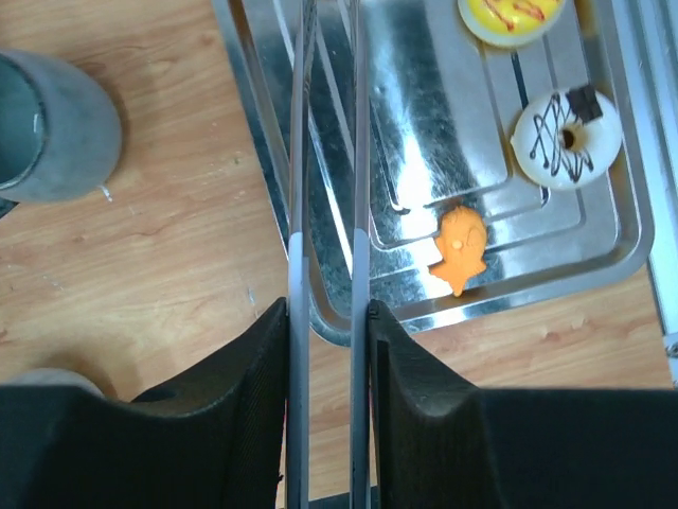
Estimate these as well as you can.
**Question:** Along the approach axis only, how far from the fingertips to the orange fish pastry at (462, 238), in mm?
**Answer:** 132 mm

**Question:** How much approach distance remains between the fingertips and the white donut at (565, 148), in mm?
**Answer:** 181 mm

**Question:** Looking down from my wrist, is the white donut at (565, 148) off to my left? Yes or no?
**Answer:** No

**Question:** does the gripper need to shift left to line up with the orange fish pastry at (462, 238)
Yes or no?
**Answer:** No

